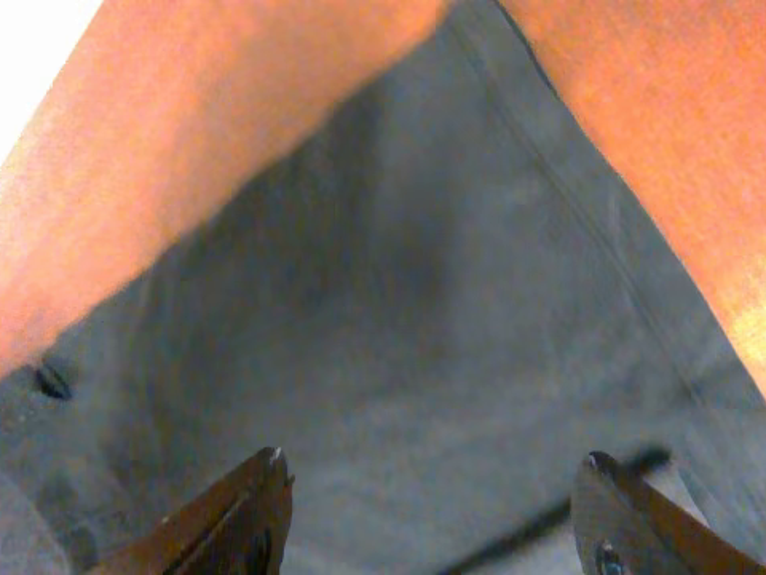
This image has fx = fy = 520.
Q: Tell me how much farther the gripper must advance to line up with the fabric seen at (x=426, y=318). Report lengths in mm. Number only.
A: 162
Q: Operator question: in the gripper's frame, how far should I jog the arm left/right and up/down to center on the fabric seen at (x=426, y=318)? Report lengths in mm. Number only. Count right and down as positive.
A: (-3, 54)
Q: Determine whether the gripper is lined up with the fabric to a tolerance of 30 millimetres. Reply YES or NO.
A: NO
